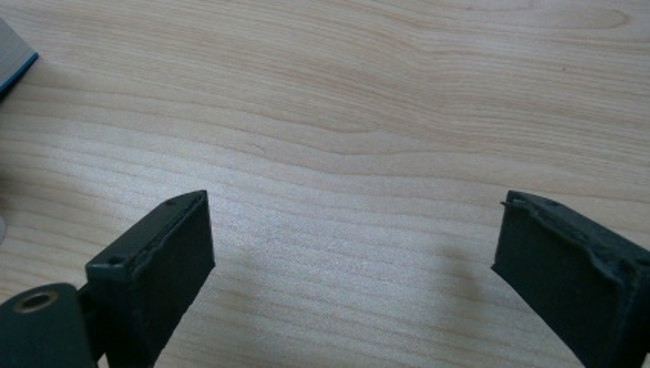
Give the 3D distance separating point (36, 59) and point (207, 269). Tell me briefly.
Estimated: 0.138 metres.
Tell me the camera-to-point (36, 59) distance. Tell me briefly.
0.151 metres, roughly.
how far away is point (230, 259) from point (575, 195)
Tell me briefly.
They're about 0.125 metres apart.
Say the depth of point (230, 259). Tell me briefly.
Approximately 0.113 metres.
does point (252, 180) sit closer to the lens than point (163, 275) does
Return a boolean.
false
